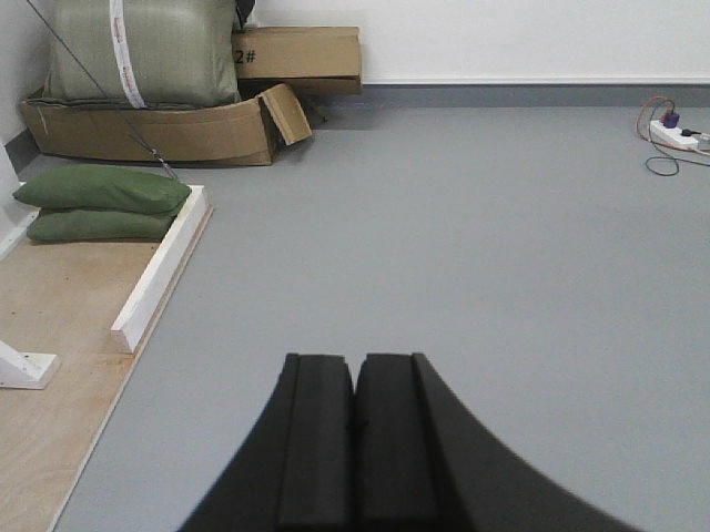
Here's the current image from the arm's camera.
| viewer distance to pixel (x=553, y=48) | 7.7 ft |
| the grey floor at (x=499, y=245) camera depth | 5.5 ft |
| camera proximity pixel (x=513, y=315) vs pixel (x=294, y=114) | Pixel (x=513, y=315) |
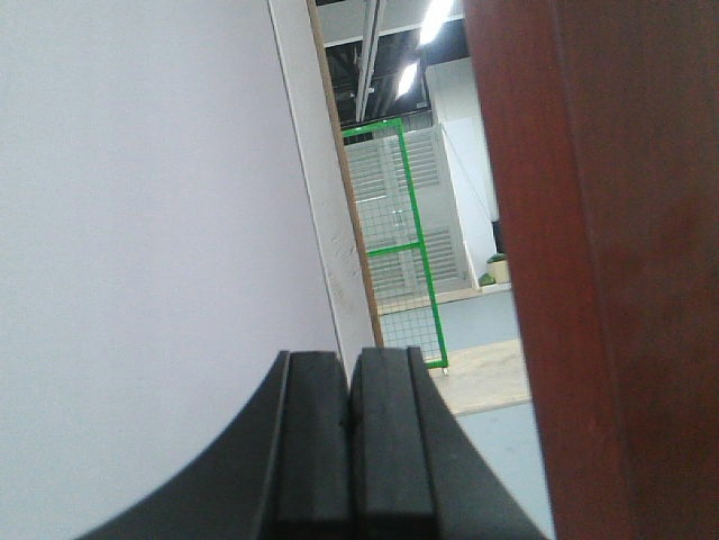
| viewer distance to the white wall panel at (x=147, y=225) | 2.0 ft |
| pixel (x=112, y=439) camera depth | 1.8 ft |
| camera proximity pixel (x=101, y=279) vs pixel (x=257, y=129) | Pixel (x=101, y=279) |
